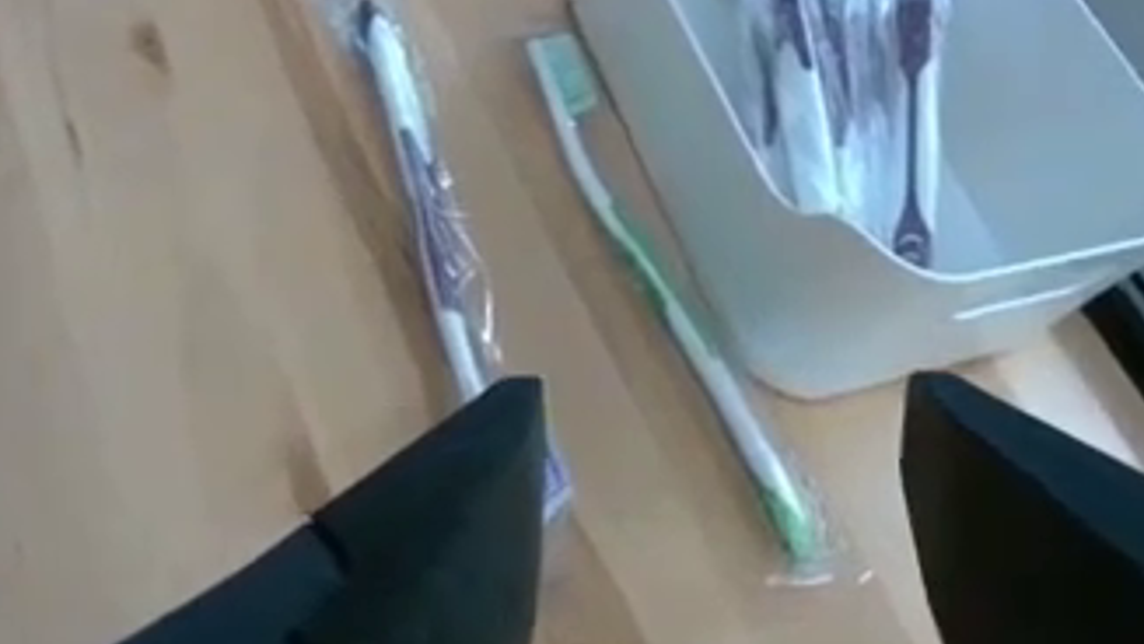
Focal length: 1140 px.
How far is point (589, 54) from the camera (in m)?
0.392
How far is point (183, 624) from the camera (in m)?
0.062
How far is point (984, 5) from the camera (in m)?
0.399
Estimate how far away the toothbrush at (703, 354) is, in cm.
35.3
